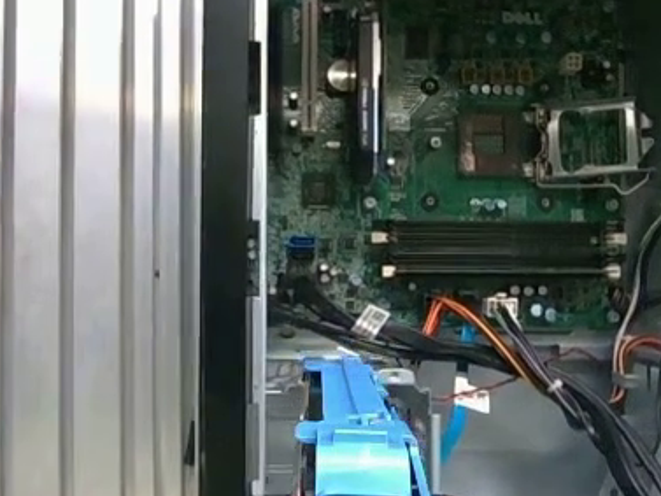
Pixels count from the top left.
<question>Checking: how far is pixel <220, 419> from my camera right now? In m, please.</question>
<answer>0.279 meters</answer>
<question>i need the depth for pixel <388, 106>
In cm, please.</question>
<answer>44.9 centimeters</answer>
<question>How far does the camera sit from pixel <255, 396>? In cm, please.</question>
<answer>28.6 centimeters</answer>
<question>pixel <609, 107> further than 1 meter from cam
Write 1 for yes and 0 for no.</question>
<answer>0</answer>
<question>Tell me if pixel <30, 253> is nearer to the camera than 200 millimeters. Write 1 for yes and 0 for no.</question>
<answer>0</answer>
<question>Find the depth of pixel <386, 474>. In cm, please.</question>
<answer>12.5 centimeters</answer>
